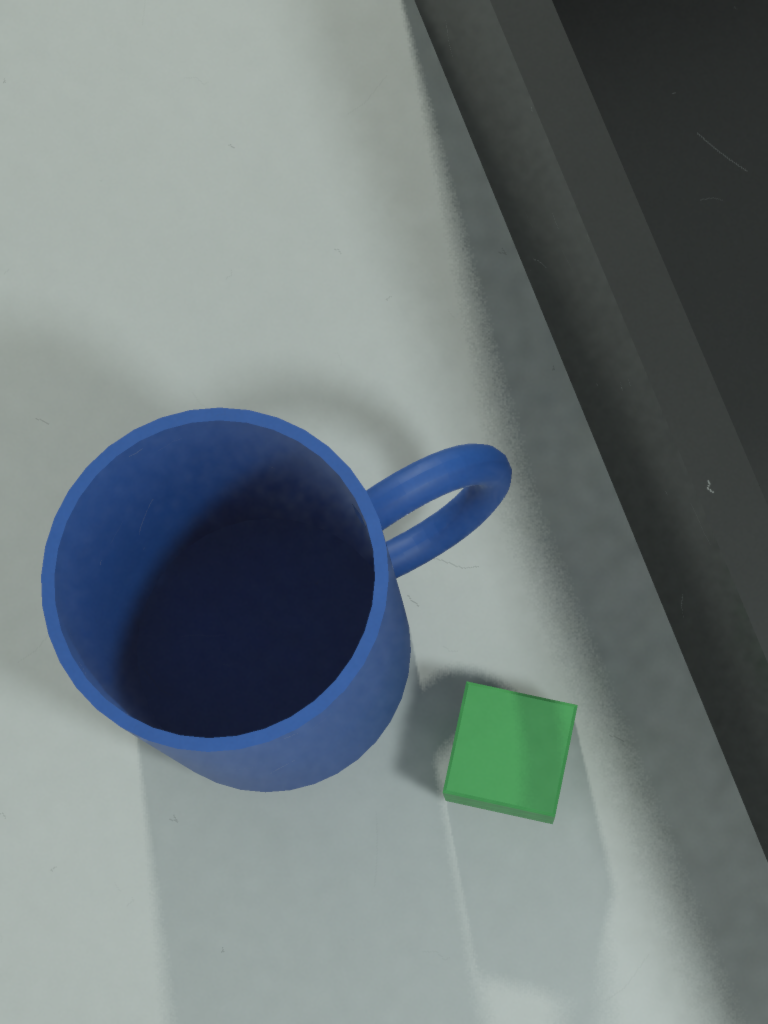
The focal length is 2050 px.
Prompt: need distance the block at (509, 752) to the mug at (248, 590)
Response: I get 89 millimetres.

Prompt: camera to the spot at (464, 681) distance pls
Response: The camera is 556 millimetres from the spot at (464, 681).

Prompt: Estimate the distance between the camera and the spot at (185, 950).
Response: The depth is 545 millimetres.

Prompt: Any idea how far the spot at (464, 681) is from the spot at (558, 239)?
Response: They're about 127 millimetres apart.

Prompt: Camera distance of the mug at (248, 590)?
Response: It's 561 millimetres away.

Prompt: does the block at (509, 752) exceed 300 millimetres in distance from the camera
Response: yes

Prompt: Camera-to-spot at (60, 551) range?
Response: I'd say 461 millimetres.

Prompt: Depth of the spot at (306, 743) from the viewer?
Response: Somewhere near 474 millimetres.

